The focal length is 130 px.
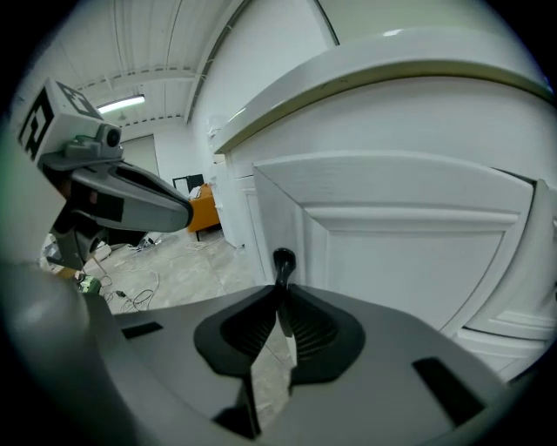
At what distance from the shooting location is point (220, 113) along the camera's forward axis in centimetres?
135.1

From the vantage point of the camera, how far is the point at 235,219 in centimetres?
126.8

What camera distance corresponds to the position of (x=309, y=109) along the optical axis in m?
0.161

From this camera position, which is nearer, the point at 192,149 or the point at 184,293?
the point at 184,293

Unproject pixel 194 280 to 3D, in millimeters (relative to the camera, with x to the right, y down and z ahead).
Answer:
(-684, 477, 894)

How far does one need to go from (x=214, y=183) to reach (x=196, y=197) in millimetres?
1956

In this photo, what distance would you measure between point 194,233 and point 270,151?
7.346 feet

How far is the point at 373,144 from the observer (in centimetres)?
12.2

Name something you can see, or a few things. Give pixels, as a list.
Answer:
- door panel (392,253)

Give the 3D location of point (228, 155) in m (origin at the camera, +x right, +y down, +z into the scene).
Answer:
(-0.168, -0.217, 0.389)

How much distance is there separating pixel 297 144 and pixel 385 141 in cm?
13.3

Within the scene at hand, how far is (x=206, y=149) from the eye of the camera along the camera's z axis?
2212mm

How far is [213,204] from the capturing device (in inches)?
67.49

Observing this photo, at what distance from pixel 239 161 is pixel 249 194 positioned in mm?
102

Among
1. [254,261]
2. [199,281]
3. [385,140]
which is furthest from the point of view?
[199,281]

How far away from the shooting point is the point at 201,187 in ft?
8.916

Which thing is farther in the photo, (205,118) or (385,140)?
(205,118)

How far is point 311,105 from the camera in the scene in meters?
0.156
